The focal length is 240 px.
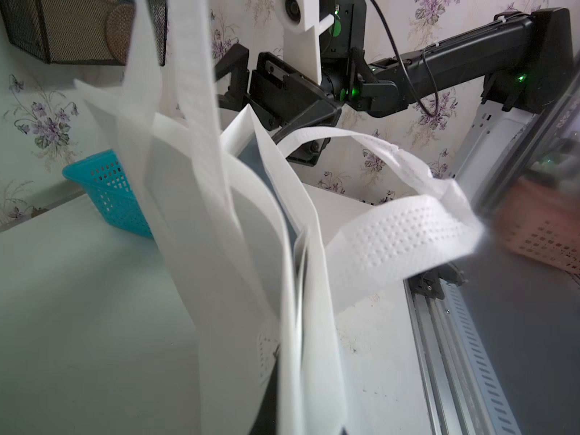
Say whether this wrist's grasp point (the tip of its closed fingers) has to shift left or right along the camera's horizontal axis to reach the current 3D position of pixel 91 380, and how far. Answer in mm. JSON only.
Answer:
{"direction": "left", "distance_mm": 228}

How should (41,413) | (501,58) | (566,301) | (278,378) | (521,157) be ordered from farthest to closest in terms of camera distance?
(521,157), (566,301), (501,58), (41,413), (278,378)

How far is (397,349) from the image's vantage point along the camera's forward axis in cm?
39.4

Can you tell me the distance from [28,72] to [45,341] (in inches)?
16.83

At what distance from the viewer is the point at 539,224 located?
26.05 inches

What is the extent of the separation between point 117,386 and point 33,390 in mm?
78

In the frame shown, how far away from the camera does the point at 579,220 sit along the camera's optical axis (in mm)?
630

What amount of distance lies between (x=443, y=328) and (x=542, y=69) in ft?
1.340

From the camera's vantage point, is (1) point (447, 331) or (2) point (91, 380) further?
(1) point (447, 331)

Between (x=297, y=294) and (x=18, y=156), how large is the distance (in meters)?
0.628

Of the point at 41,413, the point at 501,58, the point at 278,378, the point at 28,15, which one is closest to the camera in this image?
the point at 278,378

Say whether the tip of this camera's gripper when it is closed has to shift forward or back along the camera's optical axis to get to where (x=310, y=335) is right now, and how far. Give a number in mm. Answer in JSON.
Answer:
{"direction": "back", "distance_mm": 29}

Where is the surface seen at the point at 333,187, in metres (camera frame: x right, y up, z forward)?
(0.162, 0.104, 0.898)

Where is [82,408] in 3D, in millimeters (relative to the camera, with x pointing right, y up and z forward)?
(-216, -187, 266)

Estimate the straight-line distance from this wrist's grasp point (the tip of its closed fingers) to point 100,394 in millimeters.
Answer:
308

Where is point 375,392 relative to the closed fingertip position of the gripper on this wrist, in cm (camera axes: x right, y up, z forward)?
(11.5, -17.8, 24.0)

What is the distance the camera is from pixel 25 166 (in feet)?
1.533

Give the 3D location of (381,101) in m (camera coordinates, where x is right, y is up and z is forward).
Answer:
(0.119, 0.141, 0.310)

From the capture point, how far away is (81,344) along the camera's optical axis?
0.312m

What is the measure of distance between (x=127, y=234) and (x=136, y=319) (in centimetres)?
18.1

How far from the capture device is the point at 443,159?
2.525ft

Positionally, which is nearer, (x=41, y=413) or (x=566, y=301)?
(x=41, y=413)

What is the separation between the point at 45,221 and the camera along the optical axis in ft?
1.487

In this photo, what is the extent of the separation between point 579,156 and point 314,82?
2.956ft

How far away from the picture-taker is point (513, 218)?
0.719 meters

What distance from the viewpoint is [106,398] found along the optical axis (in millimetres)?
276
